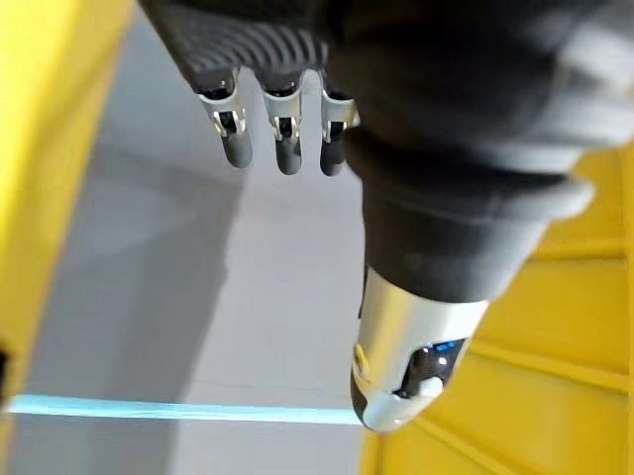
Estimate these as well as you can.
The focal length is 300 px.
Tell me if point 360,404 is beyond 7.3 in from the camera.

No

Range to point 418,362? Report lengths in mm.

142 mm

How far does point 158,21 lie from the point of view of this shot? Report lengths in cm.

6.7 cm

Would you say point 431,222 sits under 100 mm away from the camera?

Yes

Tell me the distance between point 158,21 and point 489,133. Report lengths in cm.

7.5 cm

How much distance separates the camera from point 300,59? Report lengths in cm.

6.6 cm

